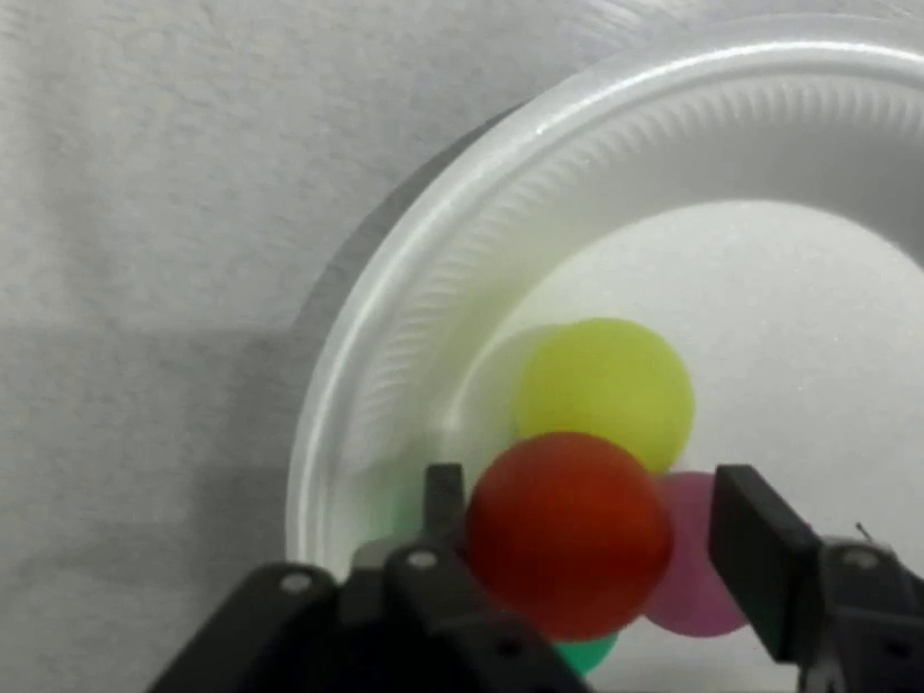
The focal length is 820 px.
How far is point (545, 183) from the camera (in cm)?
17.4
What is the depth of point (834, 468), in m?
0.223
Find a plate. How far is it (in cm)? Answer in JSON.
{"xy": [834, 338], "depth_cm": 21.2}
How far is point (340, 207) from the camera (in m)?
0.191
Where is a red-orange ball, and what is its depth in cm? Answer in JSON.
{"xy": [571, 534], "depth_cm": 15.4}
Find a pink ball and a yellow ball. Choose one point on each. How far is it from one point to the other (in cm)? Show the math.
Pink ball: pixel (699, 573), depth ≈ 17.8 cm
Yellow ball: pixel (609, 381), depth ≈ 18.7 cm
Difference in the image plane ≈ 4.5 cm
Depth difference = 18.7 - 17.8 = 0.9 cm
Total distance = √(difference in the image plane² + depth difference²) = √(4.5² + 0.9²) = 4.6 cm
